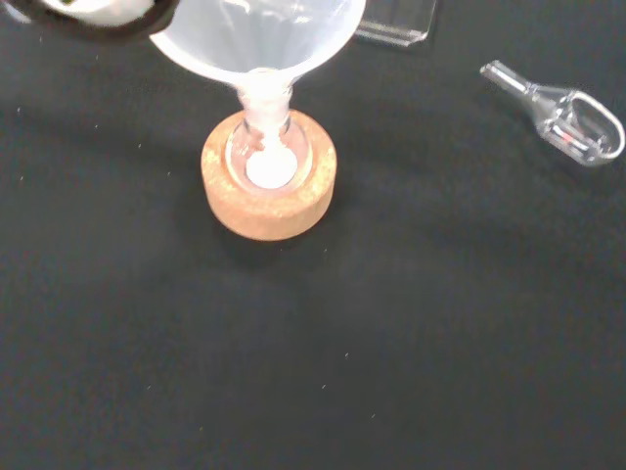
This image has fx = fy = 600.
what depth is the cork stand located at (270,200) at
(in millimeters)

337 millimeters.

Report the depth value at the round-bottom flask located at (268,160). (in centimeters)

33.5 centimeters.

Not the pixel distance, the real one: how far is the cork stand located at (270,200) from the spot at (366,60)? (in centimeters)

15.4 centimeters.

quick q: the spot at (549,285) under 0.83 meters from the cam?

Yep.

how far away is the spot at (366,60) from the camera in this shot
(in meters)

0.430 meters.

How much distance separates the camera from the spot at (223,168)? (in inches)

13.6 inches.

